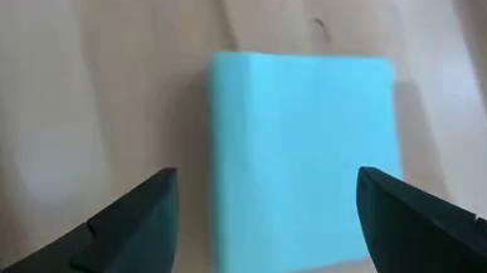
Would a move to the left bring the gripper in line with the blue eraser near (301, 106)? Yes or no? no
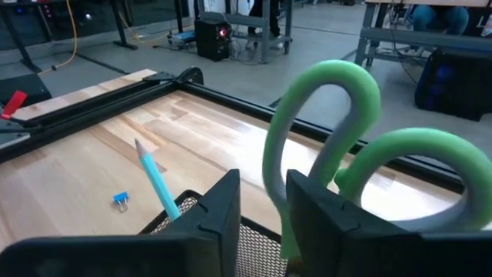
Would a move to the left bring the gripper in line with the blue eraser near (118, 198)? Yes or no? yes
